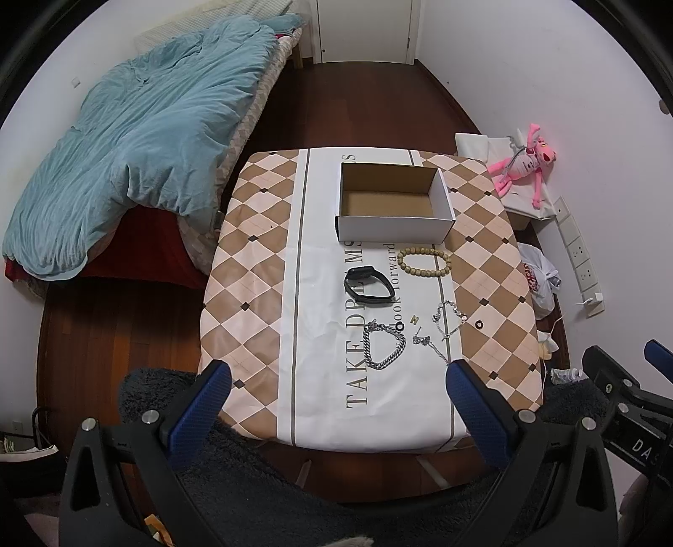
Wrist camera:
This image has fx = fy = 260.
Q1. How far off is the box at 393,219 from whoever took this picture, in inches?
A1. Approximately 14.4 in

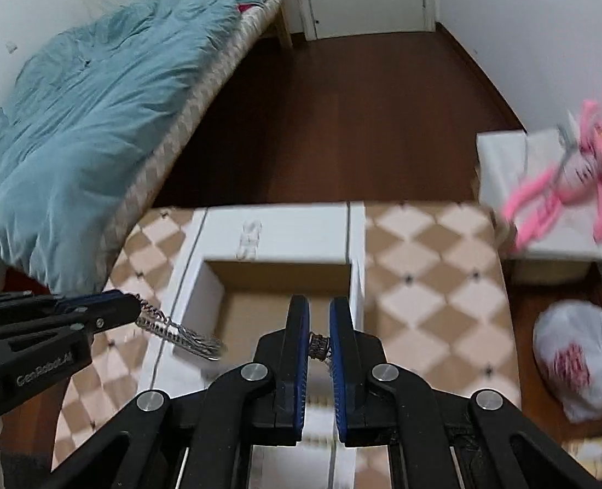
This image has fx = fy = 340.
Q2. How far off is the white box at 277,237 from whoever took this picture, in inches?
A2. Approximately 18.7 in

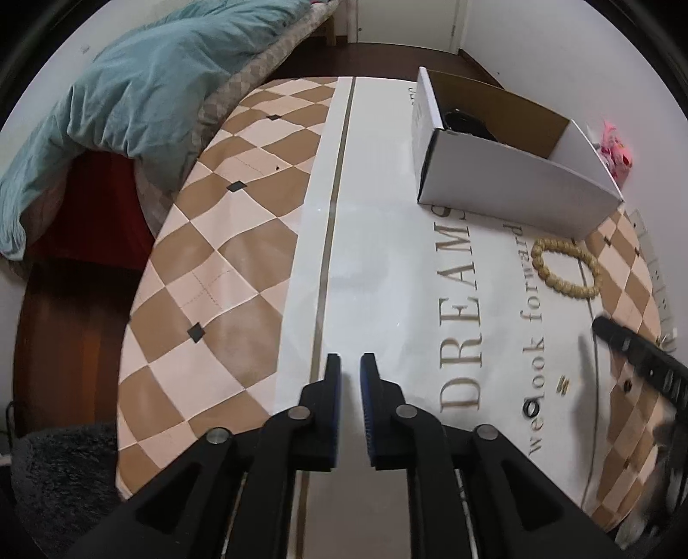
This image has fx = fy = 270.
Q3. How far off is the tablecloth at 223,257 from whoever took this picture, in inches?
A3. Approximately 6.9 in

